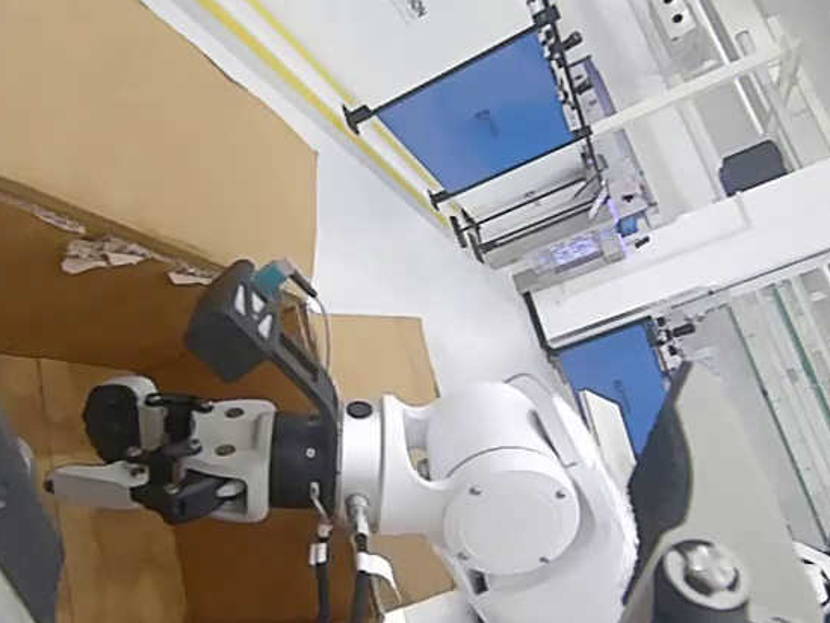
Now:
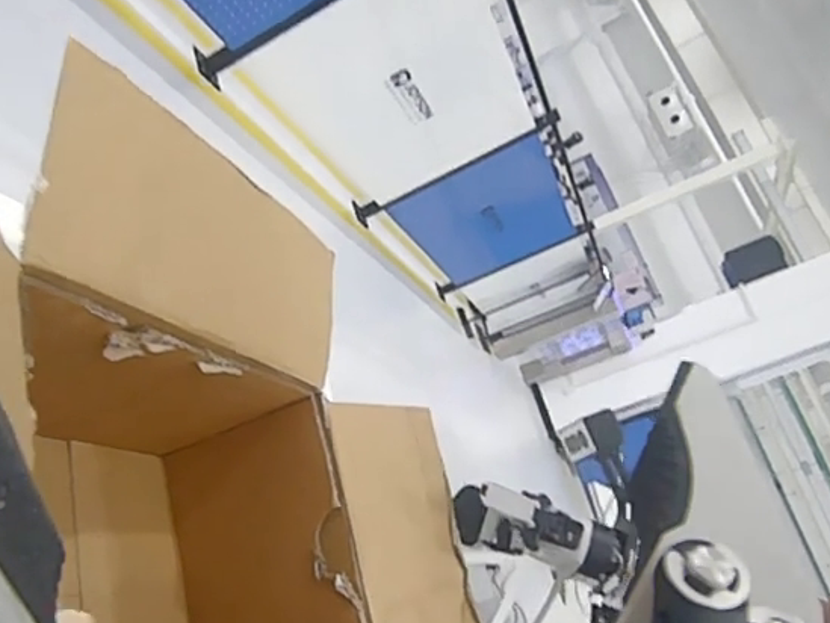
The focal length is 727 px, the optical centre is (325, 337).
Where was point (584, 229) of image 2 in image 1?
[581, 134]
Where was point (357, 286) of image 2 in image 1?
[344, 193]
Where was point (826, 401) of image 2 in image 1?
[816, 309]
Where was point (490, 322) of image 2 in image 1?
[483, 231]
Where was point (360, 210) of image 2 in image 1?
[350, 115]
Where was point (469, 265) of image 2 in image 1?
[462, 172]
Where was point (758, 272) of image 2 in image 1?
[756, 179]
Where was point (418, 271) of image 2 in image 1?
[409, 178]
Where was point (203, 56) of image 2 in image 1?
out of view
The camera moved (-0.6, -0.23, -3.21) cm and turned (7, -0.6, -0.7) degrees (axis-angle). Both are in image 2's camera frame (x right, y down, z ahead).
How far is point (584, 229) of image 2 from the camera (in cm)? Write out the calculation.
Same point in image 1: (581, 134)
Lens distortion: small
Corrected for the turn = (581, 134) rotated by (-7, 0.6, 0.7) degrees = (585, 230)
Shift in x = 585 − 584 = 1 px, too small to triangulate
Depth ≈ 445.0 cm
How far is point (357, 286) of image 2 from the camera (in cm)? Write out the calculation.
Same point in image 1: (344, 193)
Lens distortion: small
Corrected for the turn = (344, 193) rotated by (-7, 0.6, 0.7) degrees = (352, 284)
Shift in x = 352 − 357 = -5 px, too small to triangulate
Depth ≈ 352.1 cm
